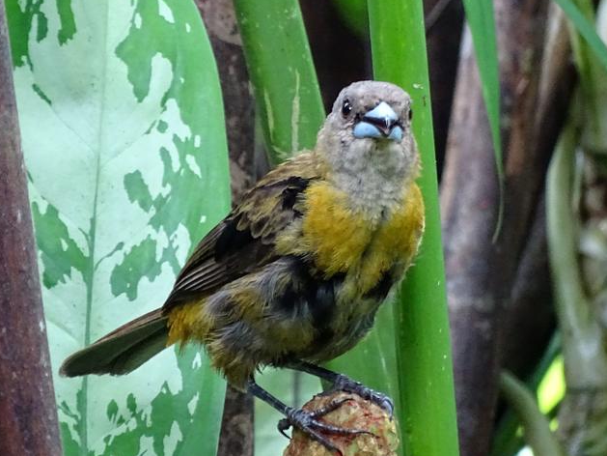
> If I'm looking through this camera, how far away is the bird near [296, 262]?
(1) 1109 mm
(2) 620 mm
2
